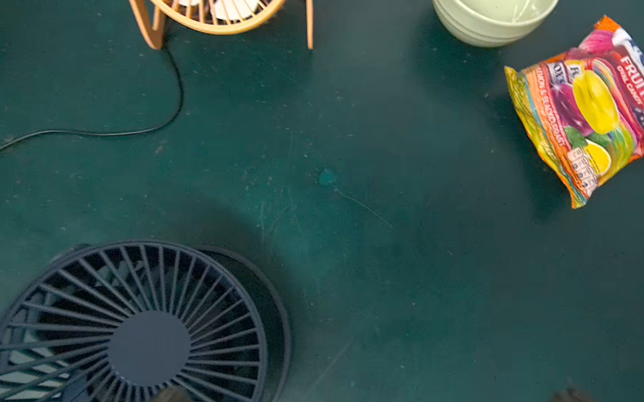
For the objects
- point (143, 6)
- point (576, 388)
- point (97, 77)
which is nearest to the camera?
point (576, 388)

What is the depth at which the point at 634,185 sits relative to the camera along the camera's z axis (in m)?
0.330

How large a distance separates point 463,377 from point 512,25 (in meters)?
0.274

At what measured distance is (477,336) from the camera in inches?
11.65

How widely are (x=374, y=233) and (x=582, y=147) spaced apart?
0.191 m

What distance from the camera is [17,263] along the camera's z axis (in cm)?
31.4

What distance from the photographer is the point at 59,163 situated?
0.337 meters

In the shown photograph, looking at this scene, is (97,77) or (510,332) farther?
(97,77)

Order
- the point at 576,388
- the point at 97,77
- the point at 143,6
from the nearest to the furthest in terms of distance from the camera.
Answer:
1. the point at 576,388
2. the point at 143,6
3. the point at 97,77

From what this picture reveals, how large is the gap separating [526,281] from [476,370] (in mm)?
83

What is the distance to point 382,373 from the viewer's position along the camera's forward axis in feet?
0.950

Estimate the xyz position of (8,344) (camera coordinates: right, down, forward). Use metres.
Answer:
(-0.140, 0.061, 0.187)

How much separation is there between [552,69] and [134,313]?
363mm

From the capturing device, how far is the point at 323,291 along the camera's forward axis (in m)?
0.307

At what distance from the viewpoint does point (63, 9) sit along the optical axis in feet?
1.245

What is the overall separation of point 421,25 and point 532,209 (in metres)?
0.206

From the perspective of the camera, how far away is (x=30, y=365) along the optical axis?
191 millimetres

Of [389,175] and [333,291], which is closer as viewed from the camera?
[333,291]

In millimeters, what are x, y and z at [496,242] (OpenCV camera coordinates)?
(156, 34, 317)

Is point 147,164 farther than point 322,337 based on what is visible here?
Yes

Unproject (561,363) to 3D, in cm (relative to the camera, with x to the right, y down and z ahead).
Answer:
(19.9, 12.5, 28.9)

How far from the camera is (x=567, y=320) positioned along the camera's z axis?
298mm

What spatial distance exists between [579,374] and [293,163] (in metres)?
0.292
